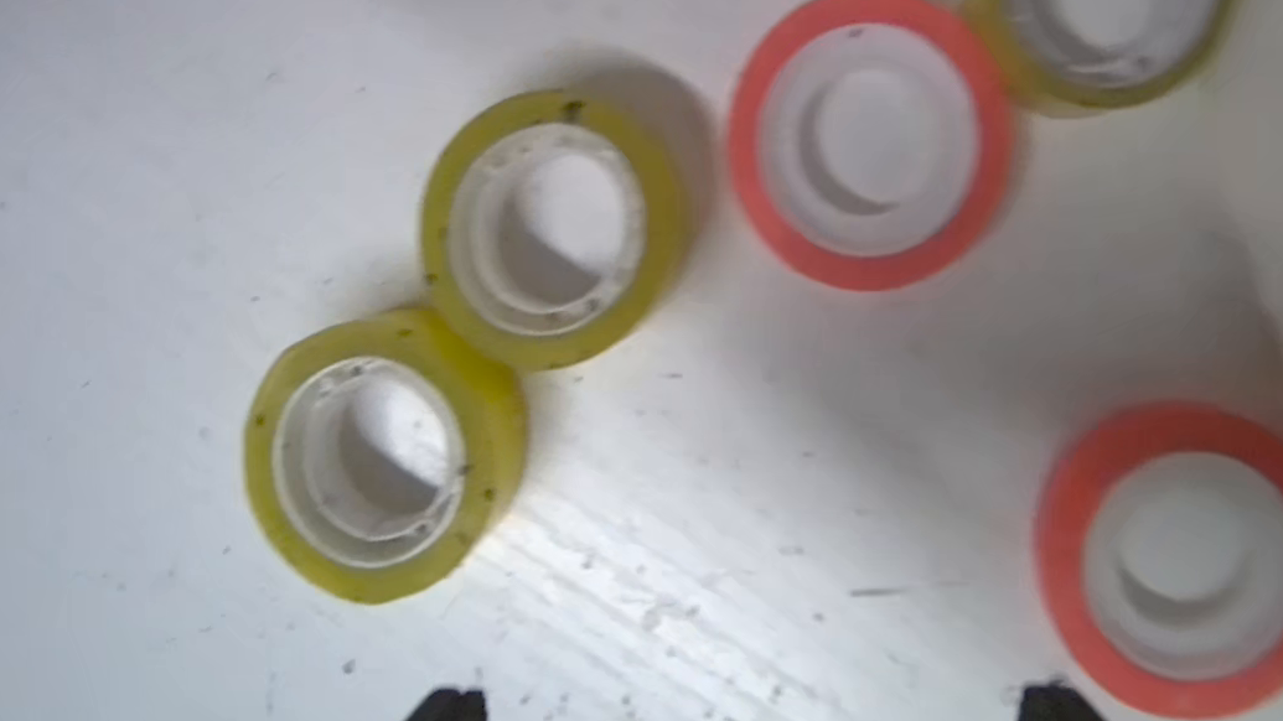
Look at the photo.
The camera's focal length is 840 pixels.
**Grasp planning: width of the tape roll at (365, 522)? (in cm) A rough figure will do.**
5

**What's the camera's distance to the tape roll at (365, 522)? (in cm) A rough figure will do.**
16

